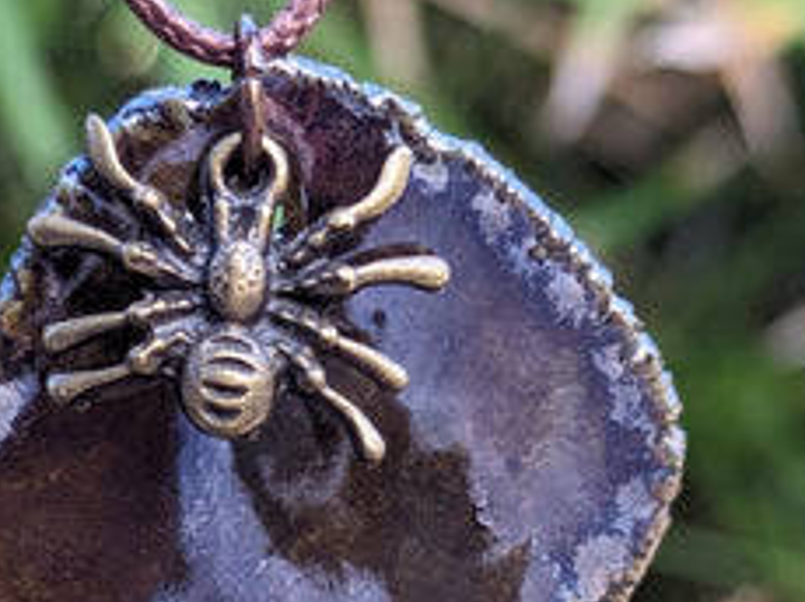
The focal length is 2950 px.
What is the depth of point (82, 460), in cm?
14.7
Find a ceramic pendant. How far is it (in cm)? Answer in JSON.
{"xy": [257, 512], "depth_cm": 14.8}
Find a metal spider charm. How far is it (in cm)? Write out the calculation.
Location: (236, 292)
Edge pixels: (33, 239), (439, 288)
Span in pixels = √((439 − 33)² + (288 − 239)²) = 409 px
Physical span ≈ 2.0 cm
Depth = focal length × physical span ÷ span in pixels = 2950 × 2.0 ÷ 409 = 14.4 cm
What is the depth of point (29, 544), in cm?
14.7
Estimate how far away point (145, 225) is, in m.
0.144
